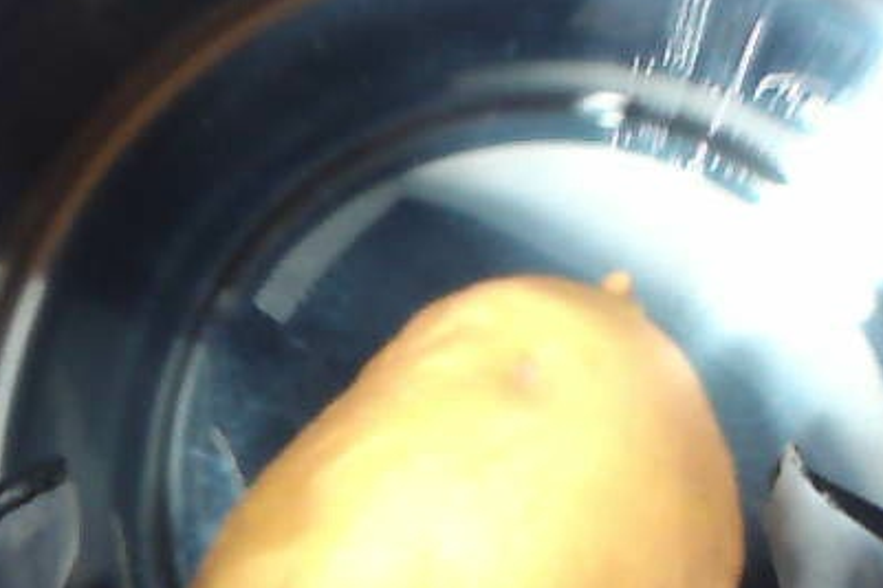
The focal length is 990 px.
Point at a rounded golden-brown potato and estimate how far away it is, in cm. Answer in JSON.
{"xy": [487, 558], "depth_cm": 9.8}
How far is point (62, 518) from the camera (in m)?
0.124
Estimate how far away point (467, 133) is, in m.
0.191
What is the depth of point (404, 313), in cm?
18.9
